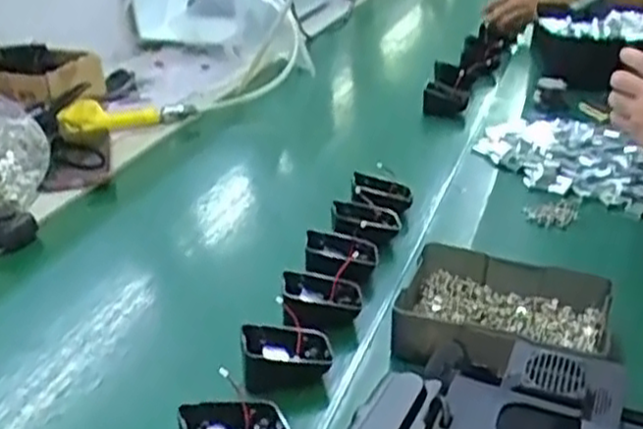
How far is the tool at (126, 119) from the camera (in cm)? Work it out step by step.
Opposite edges: (56, 118), (197, 111)
True span parallel to the image plane ≈ 19.8 cm
Apparent span = √((197 - 56)² + (118 - 111)²) = 141 px
Focal length ≈ 760 px
Depth = focal length · true span / apparent span = 760 · 19.8 / 141 = 106.7 cm
